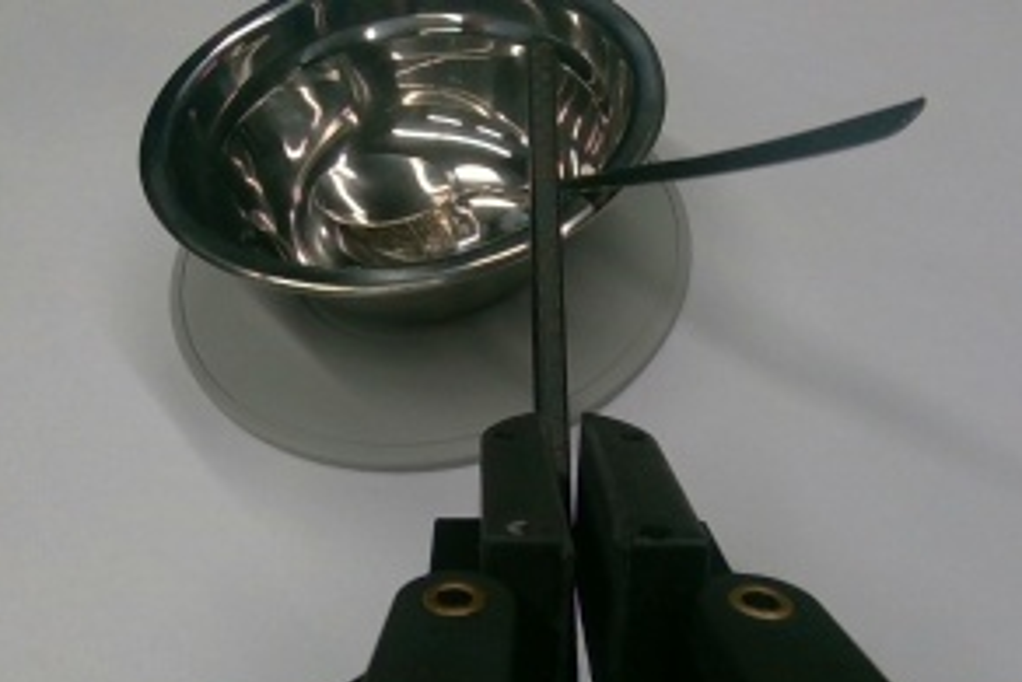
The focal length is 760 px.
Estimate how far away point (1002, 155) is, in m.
0.240
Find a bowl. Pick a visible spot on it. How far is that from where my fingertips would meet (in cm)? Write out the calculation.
Where the fingertips would meet: at (545, 463), depth ≈ 11.2 cm
Bowl: at (334, 138), depth ≈ 24.0 cm
Forward = object depth − fingertip depth = 24.0 − 11.2 = 12.8 cm
Right of the fingertips ≈ -5.7 cm
Down from the fingertips ≈ -9.6 cm
Total distance = √(forward² + right² + down²) = √(12.8² + (-5.7)² + (-9.6)²) = 17.0 cm
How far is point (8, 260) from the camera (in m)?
0.256
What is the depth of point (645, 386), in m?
0.205
